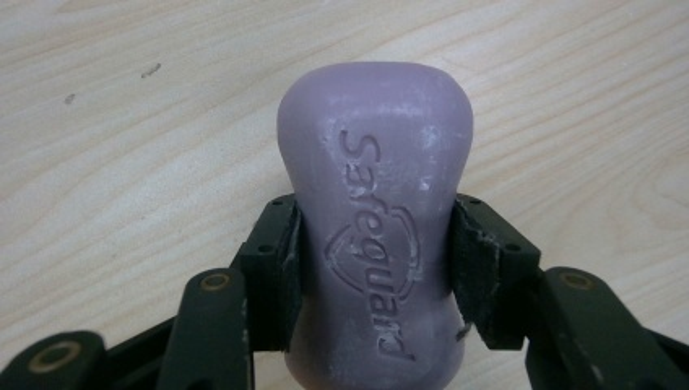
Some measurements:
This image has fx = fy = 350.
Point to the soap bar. x=374, y=220
